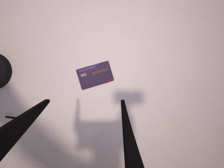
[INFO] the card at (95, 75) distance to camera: 28 centimetres
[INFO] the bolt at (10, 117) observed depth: 27 centimetres
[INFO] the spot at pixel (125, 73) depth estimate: 29 centimetres
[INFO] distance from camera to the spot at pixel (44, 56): 28 centimetres
